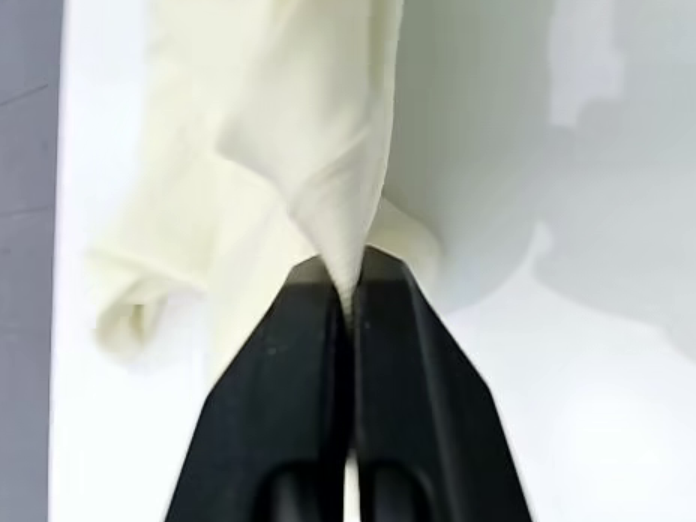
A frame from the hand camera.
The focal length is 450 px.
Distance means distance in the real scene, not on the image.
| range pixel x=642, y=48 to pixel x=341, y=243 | 15.3 cm. |
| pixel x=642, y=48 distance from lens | 15.5 cm. |
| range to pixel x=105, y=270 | 31.3 cm. |
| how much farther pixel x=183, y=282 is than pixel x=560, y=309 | 9.8 cm. |
